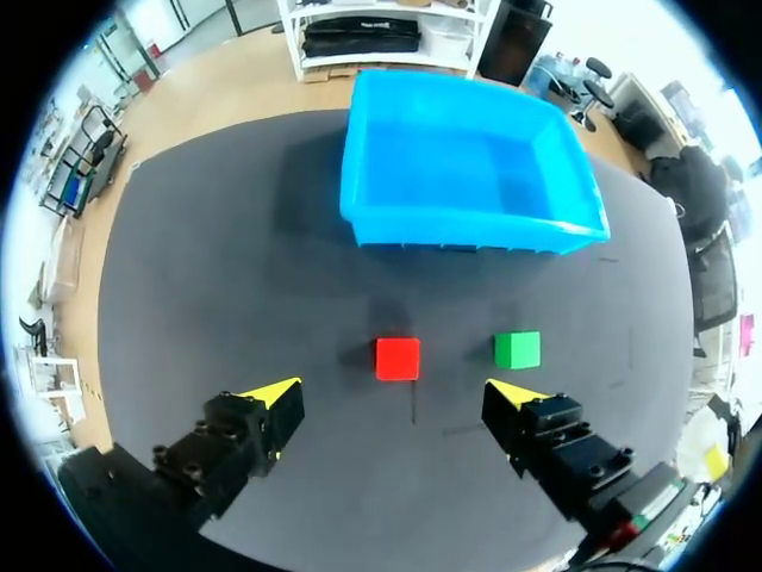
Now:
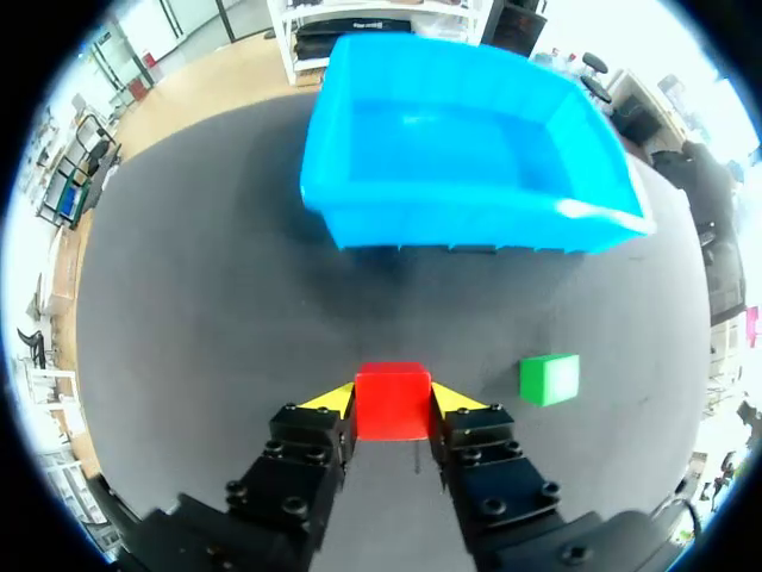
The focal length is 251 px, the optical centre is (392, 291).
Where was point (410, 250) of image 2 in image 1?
[412, 248]
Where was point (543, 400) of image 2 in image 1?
[511, 365]
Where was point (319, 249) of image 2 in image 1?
[342, 245]
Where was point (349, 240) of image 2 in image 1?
[366, 239]
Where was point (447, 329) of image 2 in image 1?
[437, 308]
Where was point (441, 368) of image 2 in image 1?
[434, 341]
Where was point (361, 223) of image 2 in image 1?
[378, 229]
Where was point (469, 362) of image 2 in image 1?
[454, 334]
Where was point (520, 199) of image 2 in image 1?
[489, 217]
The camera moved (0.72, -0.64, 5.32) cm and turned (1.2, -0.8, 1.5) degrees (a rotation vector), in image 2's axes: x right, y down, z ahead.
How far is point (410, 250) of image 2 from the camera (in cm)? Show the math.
In image 1: (412, 248)
Lens distortion: small
Corrected for the turn = (412, 248) rotated by (-1.2, 0.8, -1.5) degrees = (414, 253)
Shift in x = 414 − 410 = 4 px, too small to triangulate
Estimated depth ≈ 16.0 cm
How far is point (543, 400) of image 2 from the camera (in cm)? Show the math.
In image 1: (511, 365)
Lens distortion: too large to triangulate
Estimated depth ≈ 12.0 cm
